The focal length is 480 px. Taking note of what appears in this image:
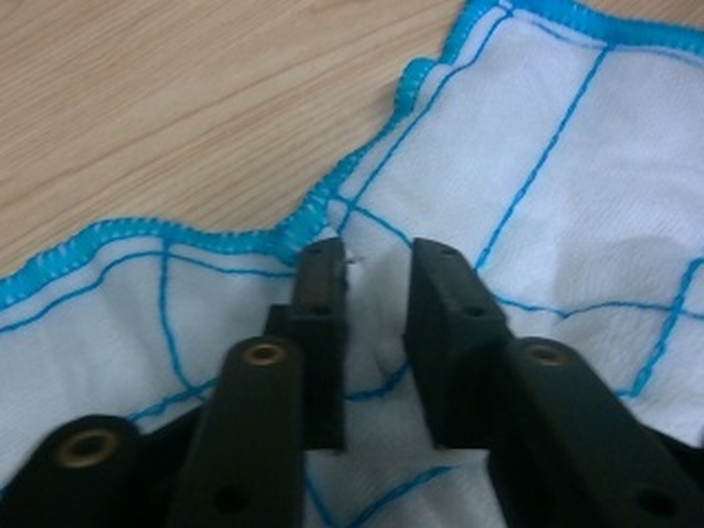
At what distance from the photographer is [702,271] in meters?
0.097

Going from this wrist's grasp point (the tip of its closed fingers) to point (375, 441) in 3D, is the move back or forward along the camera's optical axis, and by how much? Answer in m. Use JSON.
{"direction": "back", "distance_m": 0.026}

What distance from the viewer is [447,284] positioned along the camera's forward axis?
3.12 inches

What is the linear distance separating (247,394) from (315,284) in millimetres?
25

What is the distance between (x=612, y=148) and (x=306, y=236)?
2.94 inches

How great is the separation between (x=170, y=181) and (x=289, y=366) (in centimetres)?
7.8

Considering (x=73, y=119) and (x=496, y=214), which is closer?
(x=496, y=214)

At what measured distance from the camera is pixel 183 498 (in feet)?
0.147

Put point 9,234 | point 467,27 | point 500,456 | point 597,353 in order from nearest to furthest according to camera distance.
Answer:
point 500,456, point 597,353, point 9,234, point 467,27

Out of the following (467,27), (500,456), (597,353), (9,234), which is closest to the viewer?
(500,456)

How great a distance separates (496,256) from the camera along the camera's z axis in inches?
4.04

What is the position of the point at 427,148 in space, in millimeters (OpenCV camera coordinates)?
(17, -26, 106)

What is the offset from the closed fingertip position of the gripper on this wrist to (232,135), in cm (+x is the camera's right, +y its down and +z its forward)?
(-3.7, -4.3, 1.5)

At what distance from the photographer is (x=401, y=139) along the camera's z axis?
10.7cm

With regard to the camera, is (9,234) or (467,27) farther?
(467,27)

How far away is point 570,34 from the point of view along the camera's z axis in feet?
0.463

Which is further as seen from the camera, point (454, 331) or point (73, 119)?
point (73, 119)

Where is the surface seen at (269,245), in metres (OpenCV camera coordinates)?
(-0.018, -0.004, 0.105)

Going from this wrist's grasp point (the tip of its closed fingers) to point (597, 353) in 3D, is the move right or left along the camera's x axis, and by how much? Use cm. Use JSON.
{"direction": "right", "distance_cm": 4.2}

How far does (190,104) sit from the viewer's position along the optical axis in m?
0.131

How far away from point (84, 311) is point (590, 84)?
144mm

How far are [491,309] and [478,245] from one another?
0.032 metres

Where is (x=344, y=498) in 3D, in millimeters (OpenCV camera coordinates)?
(-1, 42, 85)

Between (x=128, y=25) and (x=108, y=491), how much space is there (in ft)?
0.449

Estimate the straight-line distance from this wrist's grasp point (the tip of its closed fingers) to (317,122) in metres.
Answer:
0.052

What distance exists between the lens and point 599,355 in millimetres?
92

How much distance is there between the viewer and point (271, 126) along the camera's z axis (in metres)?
0.130
